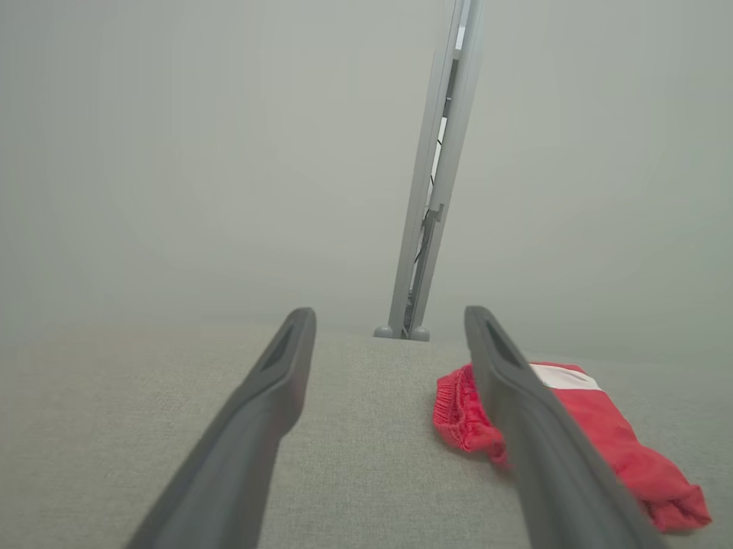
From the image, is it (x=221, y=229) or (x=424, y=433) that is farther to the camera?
(x=221, y=229)

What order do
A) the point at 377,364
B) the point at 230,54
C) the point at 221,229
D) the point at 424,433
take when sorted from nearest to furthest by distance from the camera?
1. the point at 424,433
2. the point at 377,364
3. the point at 230,54
4. the point at 221,229

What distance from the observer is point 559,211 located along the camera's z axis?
70.7 cm

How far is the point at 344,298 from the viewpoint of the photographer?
75.6cm

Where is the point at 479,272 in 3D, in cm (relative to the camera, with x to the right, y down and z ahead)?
(23.0, -0.5, 75.1)

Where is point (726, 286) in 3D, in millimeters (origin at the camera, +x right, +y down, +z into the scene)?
(783, 24, 742)

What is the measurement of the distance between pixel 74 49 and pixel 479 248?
74.9 centimetres

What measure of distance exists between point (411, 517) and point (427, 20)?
2.231 ft

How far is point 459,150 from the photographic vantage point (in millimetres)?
675

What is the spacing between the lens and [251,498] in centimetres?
6.1

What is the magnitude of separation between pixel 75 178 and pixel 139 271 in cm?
18.6

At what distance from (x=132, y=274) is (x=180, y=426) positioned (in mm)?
549

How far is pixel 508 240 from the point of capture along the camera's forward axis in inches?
28.64

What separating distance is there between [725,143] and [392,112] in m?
0.639

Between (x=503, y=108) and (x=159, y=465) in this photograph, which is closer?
(x=159, y=465)

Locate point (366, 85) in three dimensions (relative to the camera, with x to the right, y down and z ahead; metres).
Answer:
(0.000, -0.313, 0.634)

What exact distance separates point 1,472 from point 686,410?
24.04 inches

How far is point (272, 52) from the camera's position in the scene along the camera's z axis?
617 mm

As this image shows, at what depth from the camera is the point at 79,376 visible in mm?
343

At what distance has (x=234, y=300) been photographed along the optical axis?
0.755 meters

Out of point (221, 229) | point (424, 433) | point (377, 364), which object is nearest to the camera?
point (424, 433)

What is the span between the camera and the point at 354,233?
2.340ft

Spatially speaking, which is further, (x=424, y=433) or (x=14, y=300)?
(x=14, y=300)
